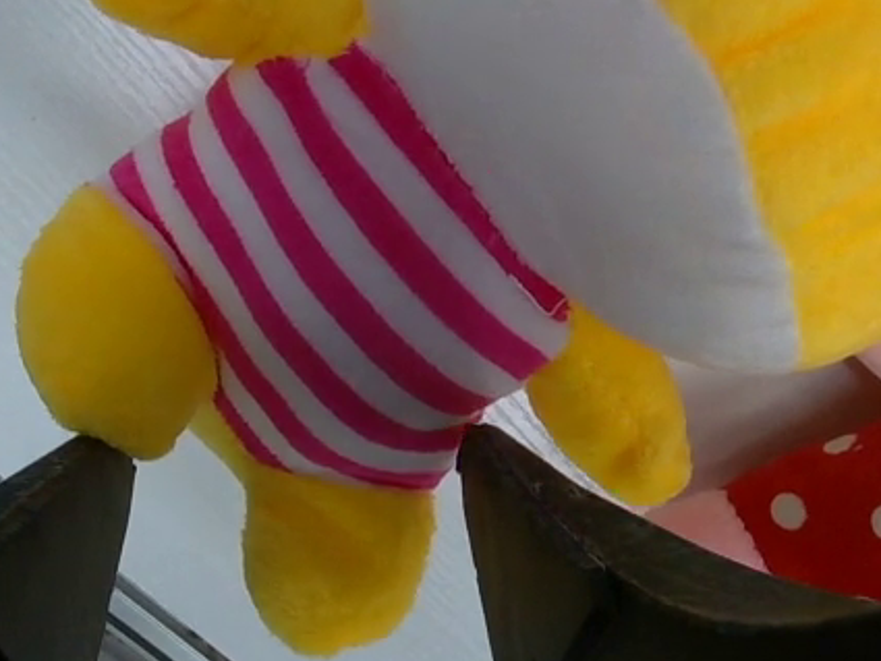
- How far from the camera would you say the red polka-dot outfit at <871, 514> is (centimetres)? A rough figure will do. Use a full sentence.
- The red polka-dot outfit at <871, 514> is at a depth of 16 centimeters.
- does the yellow toy at <637, 106> fall within 4 centimeters of gripper tips
True or false?
- False
- How far left/right must the TCP travel to sit in line with the red polka-dot outfit at <871, 514> (centimetres)? A rough figure will do. Use a full sentence.
- With respect to the gripper tips, the lateral displacement of the red polka-dot outfit at <871, 514> is 12 centimeters to the right.
